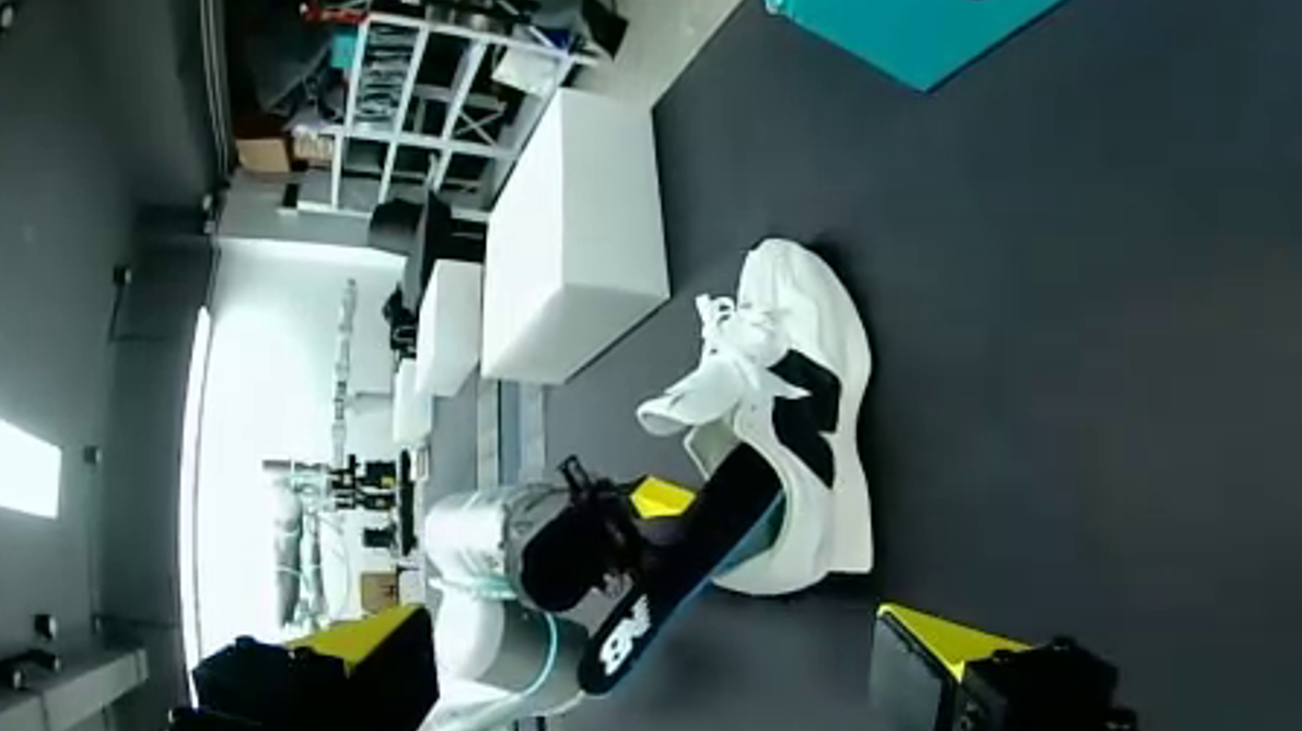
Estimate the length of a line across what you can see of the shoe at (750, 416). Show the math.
Actual size ≈ 16.6 cm
Edges: (639, 418), (857, 415)
Apparent size = sqrt((857 - 639)^2 + (418 - 415)^2) = 218 px
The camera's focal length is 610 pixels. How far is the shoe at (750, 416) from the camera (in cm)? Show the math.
Distance from the camera = focal length * actual size / apparent size = 610 * 16.6 / 218 = 46.4 cm
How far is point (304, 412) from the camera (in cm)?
415.1
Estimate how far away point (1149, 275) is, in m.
0.257
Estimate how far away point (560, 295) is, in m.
0.694
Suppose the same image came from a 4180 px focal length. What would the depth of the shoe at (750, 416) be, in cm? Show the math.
Distance from the camera = focal length * actual size / apparent size = 4180 * 16.6 / 218 = 318.3 cm
